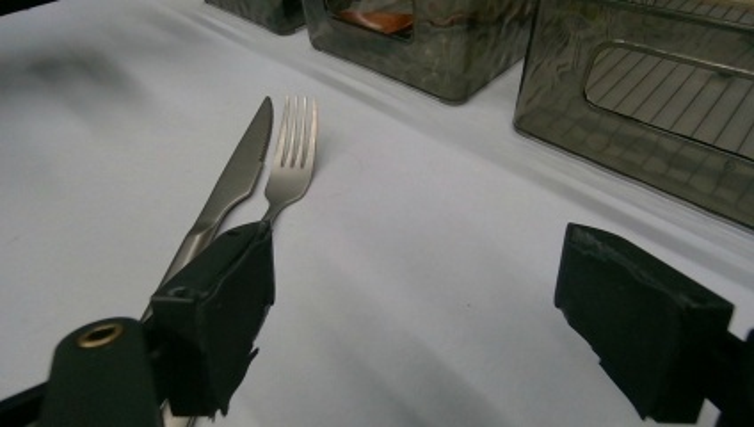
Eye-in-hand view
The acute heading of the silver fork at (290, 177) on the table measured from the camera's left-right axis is 90 degrees.
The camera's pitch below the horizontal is 48 degrees.
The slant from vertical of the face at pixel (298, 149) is 89 degrees.
